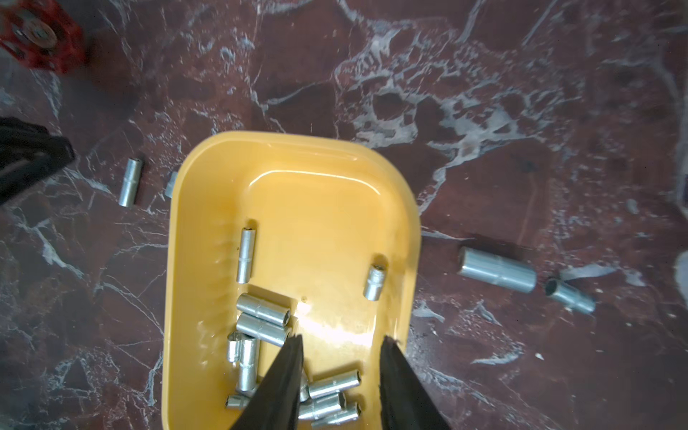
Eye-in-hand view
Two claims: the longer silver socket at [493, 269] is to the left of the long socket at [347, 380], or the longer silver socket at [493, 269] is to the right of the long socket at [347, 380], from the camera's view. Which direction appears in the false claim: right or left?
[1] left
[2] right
1
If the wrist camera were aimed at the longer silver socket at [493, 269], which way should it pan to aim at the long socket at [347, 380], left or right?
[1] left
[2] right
1
